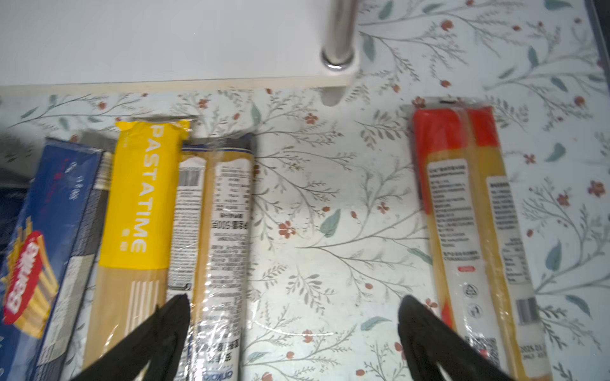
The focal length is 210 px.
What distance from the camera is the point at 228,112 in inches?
10.48

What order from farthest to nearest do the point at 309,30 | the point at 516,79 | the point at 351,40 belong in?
the point at 516,79, the point at 309,30, the point at 351,40

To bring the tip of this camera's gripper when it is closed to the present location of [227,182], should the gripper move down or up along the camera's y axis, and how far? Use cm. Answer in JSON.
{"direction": "up", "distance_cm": 5.4}

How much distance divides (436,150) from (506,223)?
8.8 cm

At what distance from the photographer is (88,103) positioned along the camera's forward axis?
282 millimetres

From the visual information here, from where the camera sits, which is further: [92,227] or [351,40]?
[92,227]

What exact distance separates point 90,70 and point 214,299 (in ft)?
0.807

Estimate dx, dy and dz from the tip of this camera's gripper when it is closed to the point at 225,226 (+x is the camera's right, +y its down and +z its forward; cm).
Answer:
(-6.9, -1.1, 12.4)

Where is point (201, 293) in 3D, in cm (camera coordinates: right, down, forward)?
(-8.9, 9.9, 20.8)

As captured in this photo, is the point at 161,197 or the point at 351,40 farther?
the point at 161,197

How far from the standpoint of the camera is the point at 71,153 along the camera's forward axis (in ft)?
0.763

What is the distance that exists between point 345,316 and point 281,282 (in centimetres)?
7.4

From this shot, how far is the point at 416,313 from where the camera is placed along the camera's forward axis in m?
0.084

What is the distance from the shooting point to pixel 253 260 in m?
0.237

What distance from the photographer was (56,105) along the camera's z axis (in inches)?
11.22

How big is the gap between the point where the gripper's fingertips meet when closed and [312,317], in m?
0.154

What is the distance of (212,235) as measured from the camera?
8.53 inches

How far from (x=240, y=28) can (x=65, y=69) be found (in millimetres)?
182

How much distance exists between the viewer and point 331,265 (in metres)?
0.231

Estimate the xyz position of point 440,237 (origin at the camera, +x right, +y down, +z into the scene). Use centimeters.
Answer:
(14.3, 4.7, 20.7)

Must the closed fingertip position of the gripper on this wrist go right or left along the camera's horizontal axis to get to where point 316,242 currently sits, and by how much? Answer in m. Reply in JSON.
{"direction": "right", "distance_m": 0.026}

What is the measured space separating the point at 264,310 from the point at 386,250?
14.4cm

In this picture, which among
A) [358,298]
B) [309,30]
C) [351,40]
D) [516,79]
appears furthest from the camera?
[516,79]

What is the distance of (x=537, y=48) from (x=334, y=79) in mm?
263

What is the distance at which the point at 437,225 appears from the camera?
209 mm

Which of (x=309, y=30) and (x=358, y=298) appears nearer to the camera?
(x=309, y=30)

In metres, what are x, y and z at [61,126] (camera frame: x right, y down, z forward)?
(-0.304, -0.072, 0.279)
